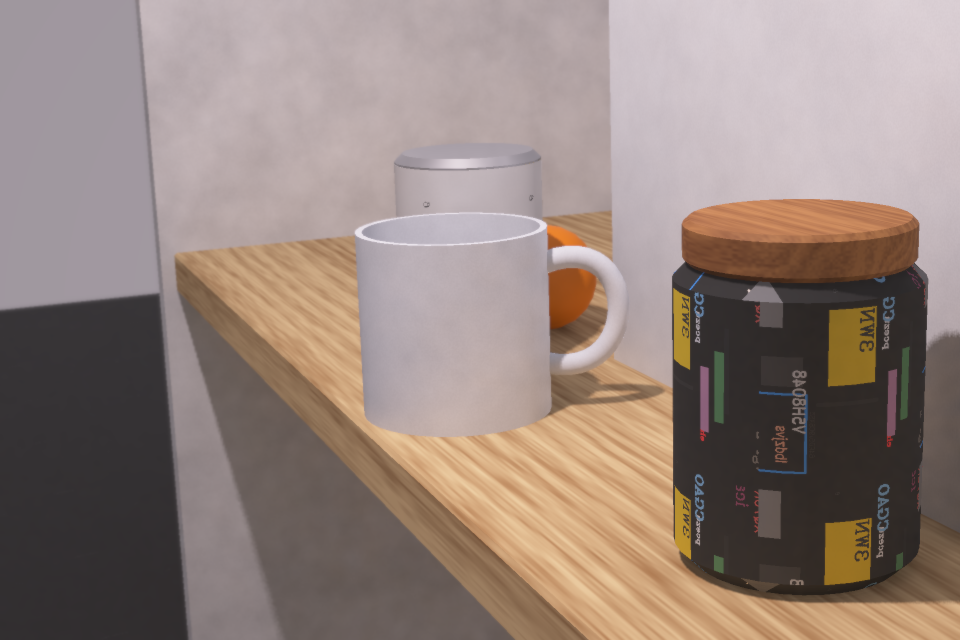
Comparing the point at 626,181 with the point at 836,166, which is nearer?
the point at 836,166

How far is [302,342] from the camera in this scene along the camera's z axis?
85.2 cm

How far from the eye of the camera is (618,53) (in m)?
0.749

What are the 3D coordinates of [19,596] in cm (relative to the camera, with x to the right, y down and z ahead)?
(-78.5, 47.1, 261.7)

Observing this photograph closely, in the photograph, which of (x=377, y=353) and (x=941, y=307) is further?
(x=377, y=353)

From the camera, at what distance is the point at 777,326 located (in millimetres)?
470

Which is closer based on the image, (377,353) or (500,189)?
(377,353)

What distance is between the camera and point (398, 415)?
67.9cm

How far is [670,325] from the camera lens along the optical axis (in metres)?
0.731

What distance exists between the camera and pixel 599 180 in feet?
4.100

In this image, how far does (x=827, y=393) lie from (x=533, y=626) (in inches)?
5.03

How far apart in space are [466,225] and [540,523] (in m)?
0.210

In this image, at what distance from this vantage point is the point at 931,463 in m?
0.553

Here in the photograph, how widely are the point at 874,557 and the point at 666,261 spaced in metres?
0.262

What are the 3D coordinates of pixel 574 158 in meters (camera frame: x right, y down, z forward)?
(0.076, -0.130, 1.238)

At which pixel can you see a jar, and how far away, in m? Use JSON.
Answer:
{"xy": [799, 393], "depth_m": 0.473}

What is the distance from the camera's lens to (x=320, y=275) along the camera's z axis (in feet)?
3.397

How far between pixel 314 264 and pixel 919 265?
594 mm
